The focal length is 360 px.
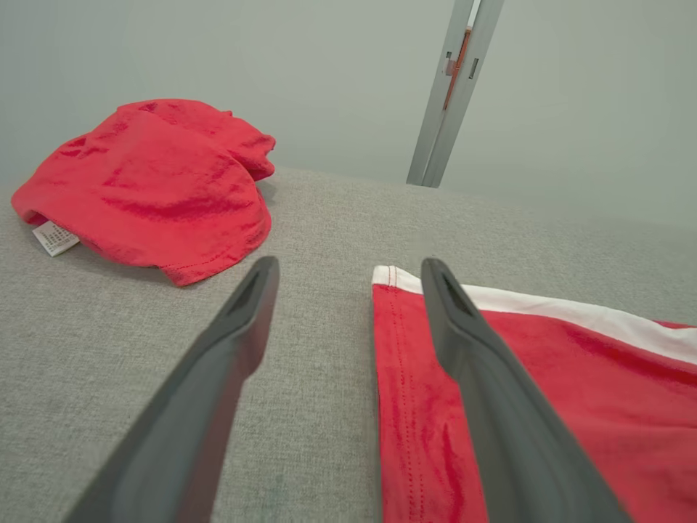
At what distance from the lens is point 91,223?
0.759 ft

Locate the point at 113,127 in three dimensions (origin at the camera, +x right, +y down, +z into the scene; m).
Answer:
(-0.214, -0.122, 0.310)

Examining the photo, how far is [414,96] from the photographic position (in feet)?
2.183

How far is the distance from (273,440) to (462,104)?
683 mm

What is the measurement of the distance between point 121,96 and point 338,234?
2.017 feet

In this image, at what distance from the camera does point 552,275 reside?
32.1 centimetres

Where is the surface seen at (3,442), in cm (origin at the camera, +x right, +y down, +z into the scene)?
(-15.8, 8.3, 15.3)

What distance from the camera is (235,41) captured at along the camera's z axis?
0.601m

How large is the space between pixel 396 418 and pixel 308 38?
63.8 centimetres

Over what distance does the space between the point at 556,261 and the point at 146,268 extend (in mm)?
355

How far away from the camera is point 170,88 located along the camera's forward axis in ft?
2.116

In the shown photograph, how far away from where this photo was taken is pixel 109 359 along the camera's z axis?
19.2 cm

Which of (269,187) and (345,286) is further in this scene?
(269,187)

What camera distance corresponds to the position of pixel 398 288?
0.777 ft

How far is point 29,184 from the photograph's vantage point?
0.932 ft

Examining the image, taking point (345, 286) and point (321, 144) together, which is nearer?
point (345, 286)

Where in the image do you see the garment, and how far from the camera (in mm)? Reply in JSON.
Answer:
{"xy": [600, 392], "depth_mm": 211}

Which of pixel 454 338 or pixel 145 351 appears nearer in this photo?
pixel 454 338
